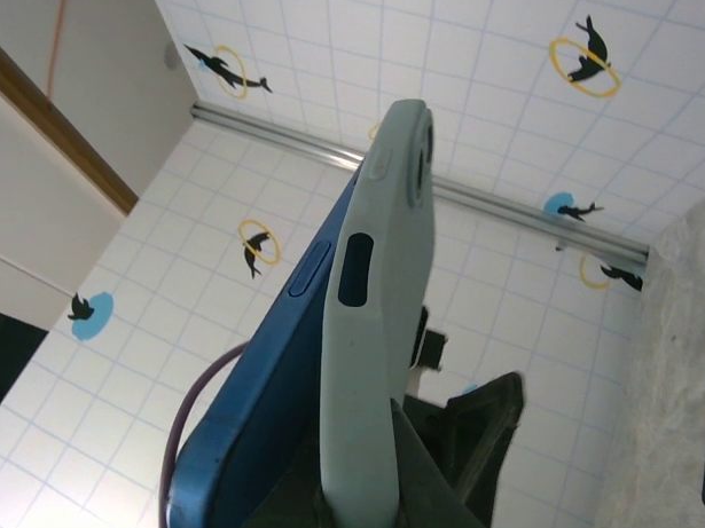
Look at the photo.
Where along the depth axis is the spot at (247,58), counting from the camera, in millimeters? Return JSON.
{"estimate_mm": 800}
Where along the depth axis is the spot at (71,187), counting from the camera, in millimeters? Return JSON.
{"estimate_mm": 2009}
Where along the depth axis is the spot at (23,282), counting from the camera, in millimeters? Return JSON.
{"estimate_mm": 1972}
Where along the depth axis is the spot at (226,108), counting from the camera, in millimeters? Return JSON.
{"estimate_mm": 963}
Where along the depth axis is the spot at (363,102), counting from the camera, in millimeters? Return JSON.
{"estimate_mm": 778}
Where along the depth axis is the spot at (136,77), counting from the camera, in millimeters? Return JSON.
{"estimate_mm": 2079}
